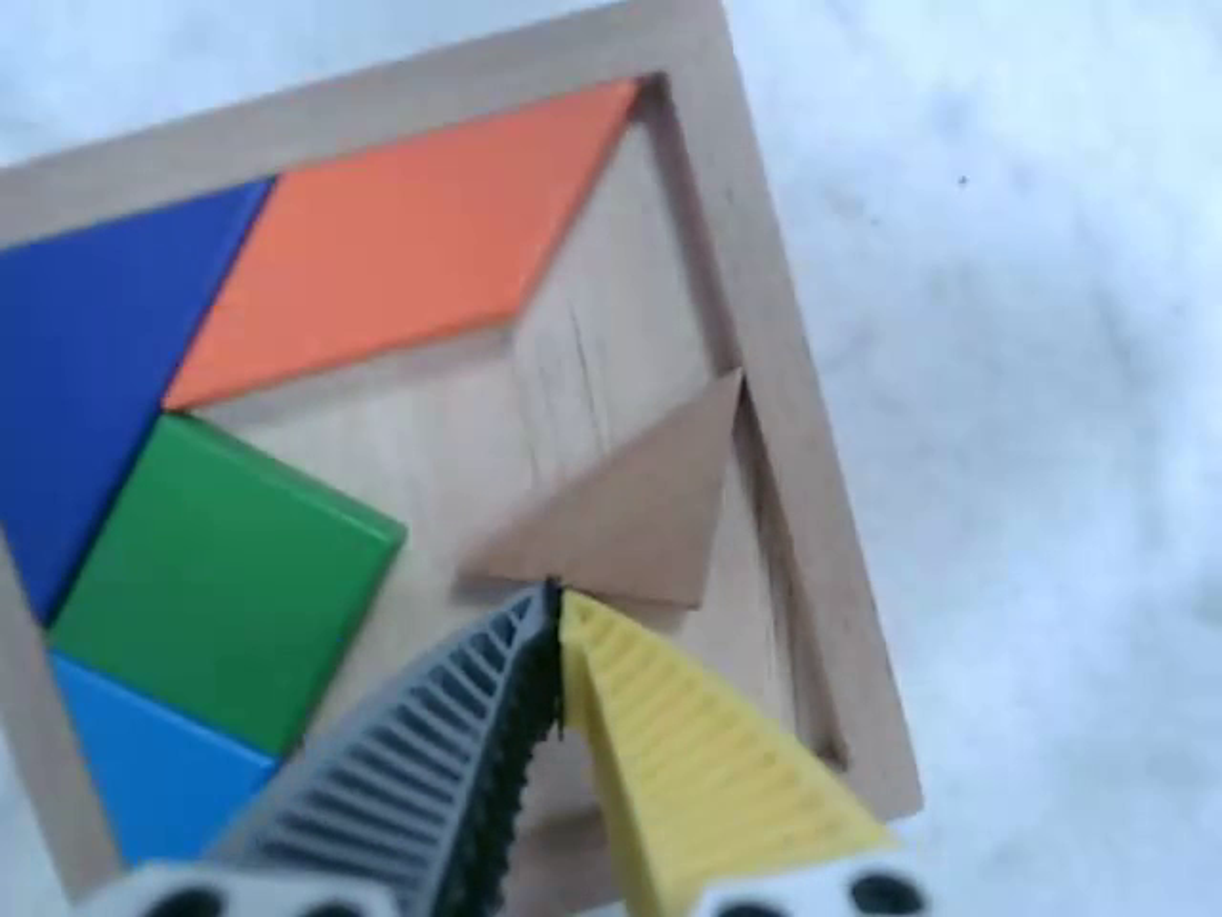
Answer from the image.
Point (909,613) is 0 mm above the table.
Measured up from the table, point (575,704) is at 20 mm.
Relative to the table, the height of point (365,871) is 57 mm.
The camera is 131 mm above the table.
